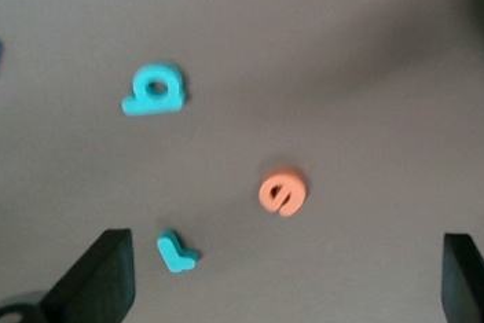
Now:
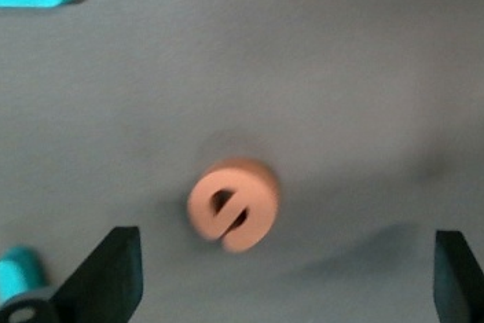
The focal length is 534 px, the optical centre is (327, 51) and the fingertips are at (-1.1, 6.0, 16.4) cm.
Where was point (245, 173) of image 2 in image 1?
[286, 176]
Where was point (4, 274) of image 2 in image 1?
[165, 245]
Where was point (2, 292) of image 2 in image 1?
[165, 254]
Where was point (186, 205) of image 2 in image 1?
[256, 196]
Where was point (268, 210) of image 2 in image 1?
[301, 193]
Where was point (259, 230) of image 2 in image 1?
[297, 203]
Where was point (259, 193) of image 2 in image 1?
[294, 185]
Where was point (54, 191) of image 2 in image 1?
[183, 199]
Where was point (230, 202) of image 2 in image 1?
[280, 192]
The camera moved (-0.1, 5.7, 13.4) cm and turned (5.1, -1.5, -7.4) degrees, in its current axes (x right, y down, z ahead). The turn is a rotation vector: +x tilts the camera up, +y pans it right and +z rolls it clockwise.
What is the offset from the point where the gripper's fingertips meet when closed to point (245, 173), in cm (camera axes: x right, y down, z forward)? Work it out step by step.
Match in image 1: (286, 176)
Lens distortion: small
With the camera's turn undone = (286, 176) rotated by (-5.1, 1.5, 7.4) degrees = (280, 221)
Shift in y = 221 - 173 = 48 px
Pixels from centre = 221 - 51 = 170 px
Depth = (focal length × move down - pixels from centre × move ahead) / shift = (534 × 5.7 - 170 × 13.4) / 48 = (3043.8 - 2278) / 48 = 765.8 / 48 = 16.0 cm
Right of the camera = (x - centre x) × depth / focal length = (245 - 327) × 16.0 / 534 = -2.5 cm
Down from the camera = (y - centre y) × depth / focal length = (173 - 51) × 16.0 / 534 = 3.7 cm
Offset = (right, down, depth) - fingertips = (-2.5, 3.7, 16.0) - (-1.1, 6.0, 16.4) = (-1.4, -2.3, -0.4) cm
Is that point where the fingertips would close? no
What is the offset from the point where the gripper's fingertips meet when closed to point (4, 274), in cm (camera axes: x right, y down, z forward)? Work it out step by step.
Match in image 1: (165, 245)
Lens distortion: small
With the camera's turn undone = (165, 245) rotated by (-5.1, 1.5, 7.4) degrees = (147, 276)
Shift in x = 147 - 4 = 143 px
Pixels from centre = 147 - 327 = -180 px
Depth = (focal length × move right - pixels from centre × move ahead) / shift = (534 × (-0.1) - (-180) × 13.4) / 143 = (-53.4 - (-2412)) / 143 = 2358.6 / 143 = 16.5 cm
Right of the camera ≈ -10.1 cm
Down from the camera ≈ 7.0 cm
Offset = (right, down, depth) - fingertips = (-10.1, 7.0, 16.5) - (-1.1, 6.0, 16.4) = (-9.0, 1.0, 0.1) cm
Is that point where the fingertips would close? no
